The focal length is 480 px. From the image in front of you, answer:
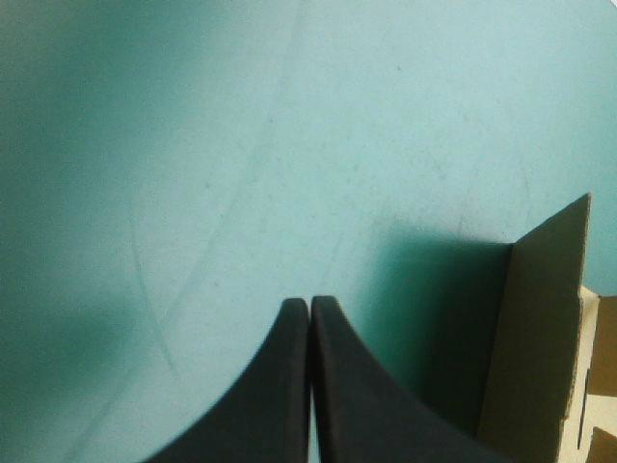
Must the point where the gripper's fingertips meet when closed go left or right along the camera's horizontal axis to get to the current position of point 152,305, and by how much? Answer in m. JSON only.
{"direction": "left", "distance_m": 0.073}

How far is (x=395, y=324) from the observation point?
0.956 feet

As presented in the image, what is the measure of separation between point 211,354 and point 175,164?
0.316 ft

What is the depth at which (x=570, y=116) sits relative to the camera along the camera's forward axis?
0.42m

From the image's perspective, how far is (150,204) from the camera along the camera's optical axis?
0.762ft

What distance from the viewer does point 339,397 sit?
0.07m

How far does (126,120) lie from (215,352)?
0.12 metres

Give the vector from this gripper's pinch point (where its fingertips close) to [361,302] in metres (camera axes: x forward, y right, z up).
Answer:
(0.162, 0.032, -0.025)

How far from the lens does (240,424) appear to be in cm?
6.7

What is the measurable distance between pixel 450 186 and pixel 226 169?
6.50 inches

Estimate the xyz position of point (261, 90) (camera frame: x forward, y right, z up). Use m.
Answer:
(0.273, -0.025, 0.068)

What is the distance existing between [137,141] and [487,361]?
0.26 m

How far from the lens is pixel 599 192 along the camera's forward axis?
0.42 m

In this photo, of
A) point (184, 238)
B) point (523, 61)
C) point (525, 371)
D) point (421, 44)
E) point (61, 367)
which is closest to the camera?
point (61, 367)

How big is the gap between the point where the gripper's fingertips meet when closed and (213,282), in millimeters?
130

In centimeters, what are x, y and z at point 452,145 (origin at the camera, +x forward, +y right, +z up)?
(34.3, 10.6, 4.5)

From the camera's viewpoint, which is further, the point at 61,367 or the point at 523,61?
the point at 523,61

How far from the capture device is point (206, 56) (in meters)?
0.26

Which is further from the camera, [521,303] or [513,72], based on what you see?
[513,72]

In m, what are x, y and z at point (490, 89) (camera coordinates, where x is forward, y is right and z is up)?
(0.374, 0.144, 0.092)

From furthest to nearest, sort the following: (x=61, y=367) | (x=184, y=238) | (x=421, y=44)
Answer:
(x=421, y=44) → (x=184, y=238) → (x=61, y=367)

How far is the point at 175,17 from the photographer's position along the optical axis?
10.07 inches

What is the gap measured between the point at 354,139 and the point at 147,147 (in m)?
0.13

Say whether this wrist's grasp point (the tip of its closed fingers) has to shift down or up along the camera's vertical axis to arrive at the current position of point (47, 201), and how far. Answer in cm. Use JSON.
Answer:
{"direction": "up", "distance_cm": 3.4}

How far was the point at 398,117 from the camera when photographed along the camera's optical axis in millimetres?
322

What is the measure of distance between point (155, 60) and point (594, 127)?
0.39 m

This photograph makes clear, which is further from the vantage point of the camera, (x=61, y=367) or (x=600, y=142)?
(x=600, y=142)
